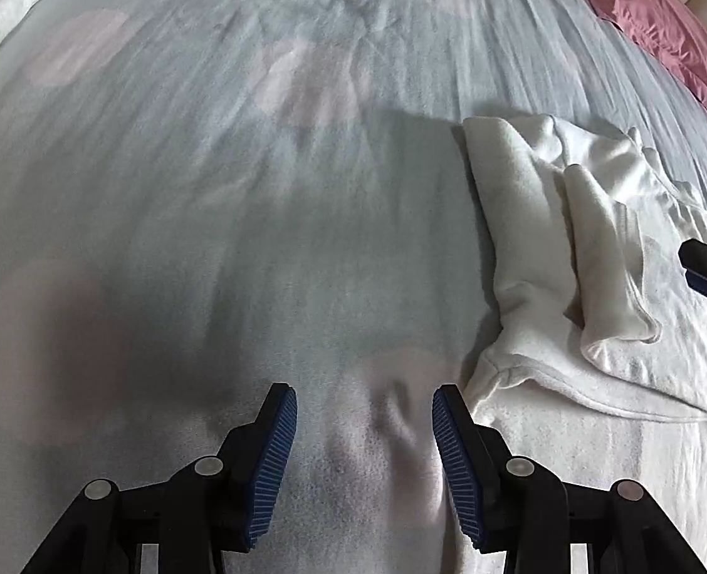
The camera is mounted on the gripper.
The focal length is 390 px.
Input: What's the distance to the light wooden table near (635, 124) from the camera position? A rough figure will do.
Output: I can't tell, because I don't see any light wooden table.
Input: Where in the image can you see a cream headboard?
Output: I don't see the cream headboard anywhere in the frame.
Input: Can the camera see the sweater right now?
Output: yes
Input: What's the distance from my viewpoint to the bed near (213, 169)? A rough figure will do.
Output: 15 cm
